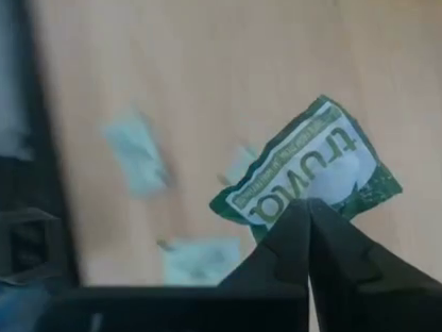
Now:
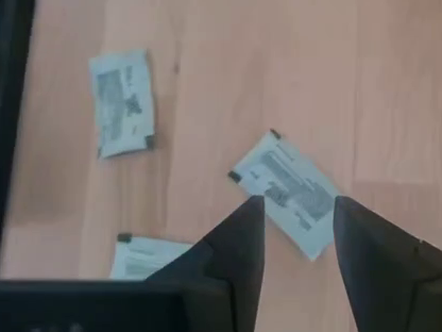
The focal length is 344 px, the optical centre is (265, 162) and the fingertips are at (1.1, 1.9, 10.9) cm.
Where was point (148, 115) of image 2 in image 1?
[157, 159]
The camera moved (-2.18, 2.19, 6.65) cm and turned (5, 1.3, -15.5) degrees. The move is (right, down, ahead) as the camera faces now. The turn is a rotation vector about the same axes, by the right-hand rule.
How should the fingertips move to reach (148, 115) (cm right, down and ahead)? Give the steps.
In image 1: (157, 159)
Lens distortion: small
With the camera's turn undone = (157, 159) rotated by (-5, -1.3, 15.5) degrees = (149, 159)
Parallax in y = 159 - 115 = 44 px
Pixels from centre = 159 - 162 = -3 px
Depth = (focal length * move down - pixels from centre * move ahead) / parallax = (344 * 2.19 - (-3) * 6.65) / 44 = (753.36 - (-19.95)) / 44 = 773.31 / 44 = 17.6 cm
Right of the camera = (x - centre x) * depth / focal length = (148 - 265) * 17.6 / 344 = -6.0 cm
Down from the camera = (y - centre y) * depth / focal length = (115 - 162) * 17.6 / 344 = -2.4 cm
From the fingertips = (right, down, depth) - fingertips = (-6.0, -2.4, 17.6) - (1.1, 1.9, 10.9) = (-7.1, -4.3, 6.7) cm
If I closed now, would that point be between the fingertips? no
